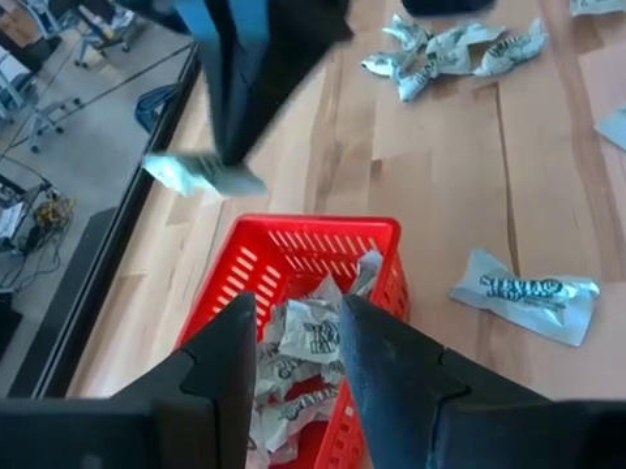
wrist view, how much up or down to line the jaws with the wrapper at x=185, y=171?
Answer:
Up: 20 mm.
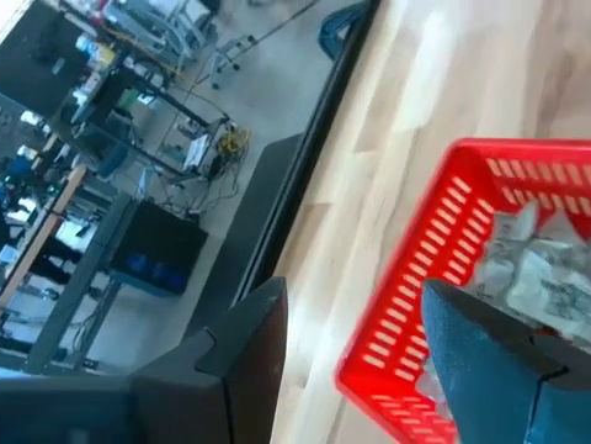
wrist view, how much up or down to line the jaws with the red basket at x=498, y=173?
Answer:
Up: 7 mm.
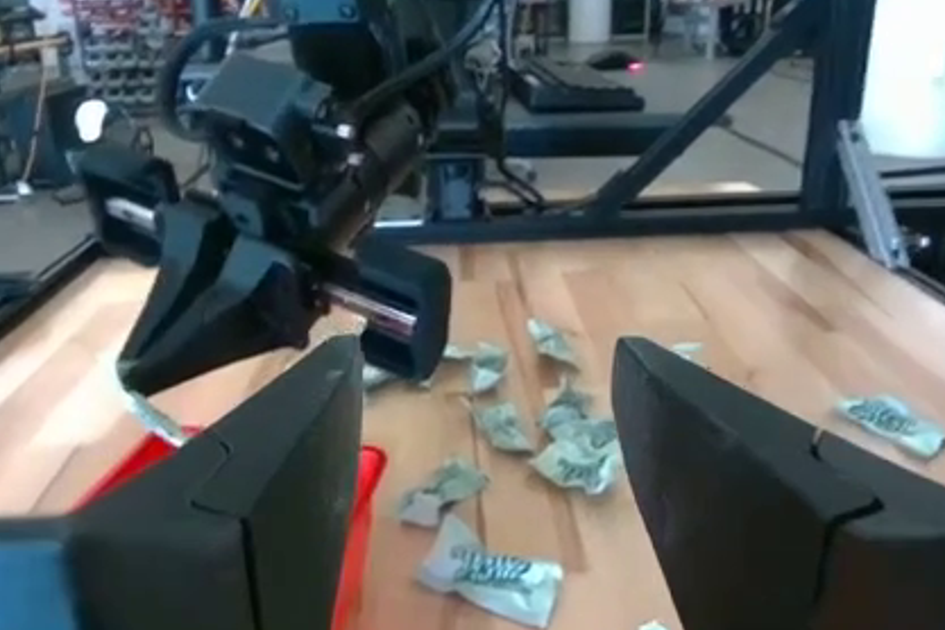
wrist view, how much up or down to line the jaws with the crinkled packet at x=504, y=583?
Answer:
Down: 183 mm.
